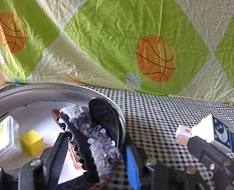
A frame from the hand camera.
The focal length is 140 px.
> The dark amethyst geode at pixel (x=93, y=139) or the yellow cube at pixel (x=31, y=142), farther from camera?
The yellow cube
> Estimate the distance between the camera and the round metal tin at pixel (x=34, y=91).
About 0.278 metres
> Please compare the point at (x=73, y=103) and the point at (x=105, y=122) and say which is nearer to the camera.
The point at (x=105, y=122)
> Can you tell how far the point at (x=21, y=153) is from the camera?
About 0.162 metres
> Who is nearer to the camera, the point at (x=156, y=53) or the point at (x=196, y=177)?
The point at (x=196, y=177)
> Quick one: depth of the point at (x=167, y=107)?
About 0.418 metres
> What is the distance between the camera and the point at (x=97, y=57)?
About 0.433 metres
